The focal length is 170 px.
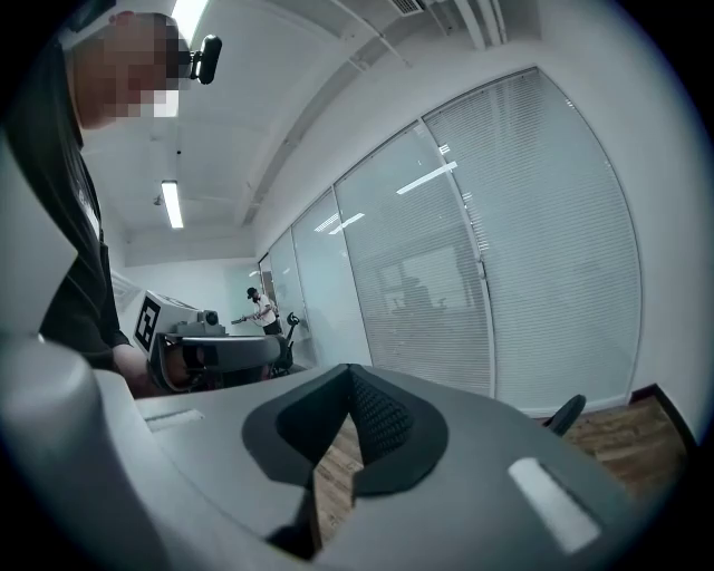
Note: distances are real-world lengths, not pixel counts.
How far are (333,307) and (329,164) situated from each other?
175.7 centimetres

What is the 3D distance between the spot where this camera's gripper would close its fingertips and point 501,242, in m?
1.226

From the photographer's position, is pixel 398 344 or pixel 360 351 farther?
pixel 360 351

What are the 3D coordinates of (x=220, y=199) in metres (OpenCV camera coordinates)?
(-2.740, -1.703, 2.732)

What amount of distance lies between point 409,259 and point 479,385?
113.5cm

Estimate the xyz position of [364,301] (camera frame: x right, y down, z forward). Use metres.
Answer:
(0.110, 0.204, 1.692)

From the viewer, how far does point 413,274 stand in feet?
4.277

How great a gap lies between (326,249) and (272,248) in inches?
69.59

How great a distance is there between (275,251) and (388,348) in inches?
108.53

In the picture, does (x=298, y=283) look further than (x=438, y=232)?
Yes

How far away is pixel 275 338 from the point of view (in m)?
0.160

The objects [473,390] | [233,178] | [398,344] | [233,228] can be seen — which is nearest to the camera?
[473,390]

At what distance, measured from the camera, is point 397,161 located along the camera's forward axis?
1247mm

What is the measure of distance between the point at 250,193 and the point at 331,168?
6.811 feet

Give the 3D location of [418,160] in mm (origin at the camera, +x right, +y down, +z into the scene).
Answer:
(524, -973, 1125)

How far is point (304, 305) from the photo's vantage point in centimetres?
253.4

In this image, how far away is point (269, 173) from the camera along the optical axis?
2592 mm

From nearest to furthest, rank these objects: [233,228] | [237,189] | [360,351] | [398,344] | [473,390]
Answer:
[473,390] < [398,344] < [360,351] < [237,189] < [233,228]

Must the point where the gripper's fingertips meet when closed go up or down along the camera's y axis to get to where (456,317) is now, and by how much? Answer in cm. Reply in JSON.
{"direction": "down", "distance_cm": 20.6}

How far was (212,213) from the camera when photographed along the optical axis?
3.006m

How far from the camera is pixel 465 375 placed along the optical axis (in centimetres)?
105.2

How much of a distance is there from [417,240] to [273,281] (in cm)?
299.1

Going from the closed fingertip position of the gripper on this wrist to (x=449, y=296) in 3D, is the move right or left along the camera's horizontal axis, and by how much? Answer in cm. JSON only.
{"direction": "right", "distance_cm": 70.0}

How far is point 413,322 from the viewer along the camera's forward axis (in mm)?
1343

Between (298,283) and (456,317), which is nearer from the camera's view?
(456,317)

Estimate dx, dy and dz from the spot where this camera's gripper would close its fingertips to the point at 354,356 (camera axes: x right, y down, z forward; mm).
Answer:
(17, 835, 1792)

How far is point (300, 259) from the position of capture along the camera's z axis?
8.077 ft
